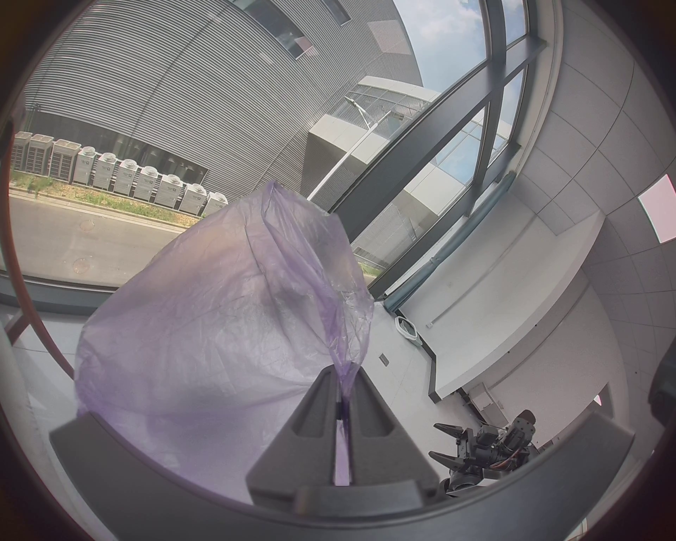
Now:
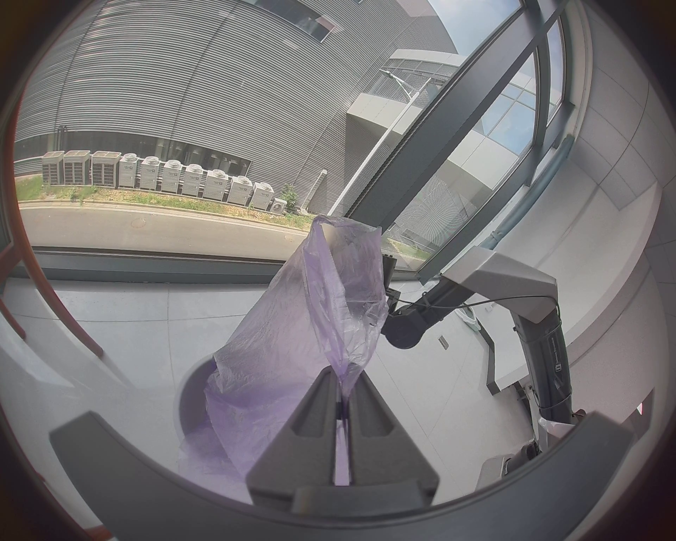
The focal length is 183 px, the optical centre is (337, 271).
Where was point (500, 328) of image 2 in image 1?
[441, 341]
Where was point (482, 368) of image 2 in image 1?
[425, 379]
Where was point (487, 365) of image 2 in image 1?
[429, 376]
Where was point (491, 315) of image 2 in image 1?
[432, 331]
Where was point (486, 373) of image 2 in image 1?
[428, 383]
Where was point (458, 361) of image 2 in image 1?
[400, 376]
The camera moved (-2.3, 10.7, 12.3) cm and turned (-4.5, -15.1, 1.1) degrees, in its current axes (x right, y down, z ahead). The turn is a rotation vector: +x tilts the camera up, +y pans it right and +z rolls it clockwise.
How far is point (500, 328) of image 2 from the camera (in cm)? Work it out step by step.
In image 1: (441, 341)
Lens distortion: too large to triangulate
Estimated depth ≈ 198.6 cm
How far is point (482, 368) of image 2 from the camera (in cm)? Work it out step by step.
In image 1: (425, 379)
Lens distortion: too large to triangulate
Estimated depth ≈ 143.7 cm
